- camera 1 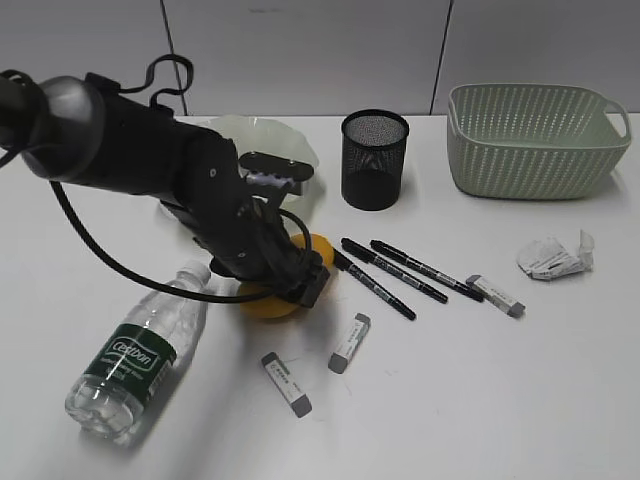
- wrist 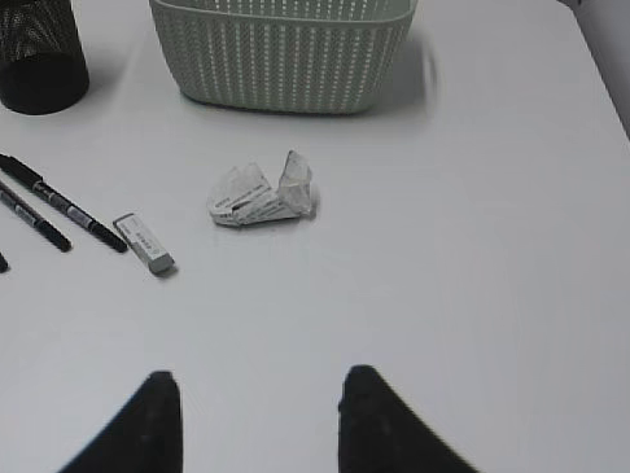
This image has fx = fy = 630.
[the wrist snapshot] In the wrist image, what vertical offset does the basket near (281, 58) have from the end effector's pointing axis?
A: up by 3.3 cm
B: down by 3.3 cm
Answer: A
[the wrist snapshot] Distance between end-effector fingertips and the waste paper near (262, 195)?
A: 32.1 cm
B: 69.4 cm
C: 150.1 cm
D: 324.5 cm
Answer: A
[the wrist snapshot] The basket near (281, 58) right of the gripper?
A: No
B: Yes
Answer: B
